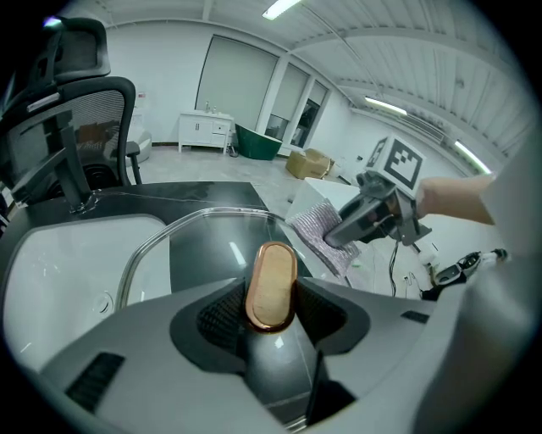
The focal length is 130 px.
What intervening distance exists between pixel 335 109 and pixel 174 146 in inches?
187.65

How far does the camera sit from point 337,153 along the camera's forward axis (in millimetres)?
4505

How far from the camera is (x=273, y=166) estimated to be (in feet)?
9.38

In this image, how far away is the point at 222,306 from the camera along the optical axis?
0.07 m

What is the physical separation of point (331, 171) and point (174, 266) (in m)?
4.77

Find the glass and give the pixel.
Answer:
[212, 247]

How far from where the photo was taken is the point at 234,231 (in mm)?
198

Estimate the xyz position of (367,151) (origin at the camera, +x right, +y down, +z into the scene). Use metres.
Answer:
(3.306, -2.214, 3.459)

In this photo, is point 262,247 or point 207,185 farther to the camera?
point 207,185

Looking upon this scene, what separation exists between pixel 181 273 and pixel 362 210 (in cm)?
24.8

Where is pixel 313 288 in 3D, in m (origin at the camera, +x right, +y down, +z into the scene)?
(0.029, 0.048, 0.075)

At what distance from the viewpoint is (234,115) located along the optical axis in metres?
2.48

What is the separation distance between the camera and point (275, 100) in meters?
2.58

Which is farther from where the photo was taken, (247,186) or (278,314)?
(247,186)

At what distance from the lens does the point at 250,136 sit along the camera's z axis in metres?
2.42

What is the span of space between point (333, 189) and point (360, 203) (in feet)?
3.67

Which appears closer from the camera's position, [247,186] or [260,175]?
[247,186]

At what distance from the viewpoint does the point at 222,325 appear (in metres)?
0.06
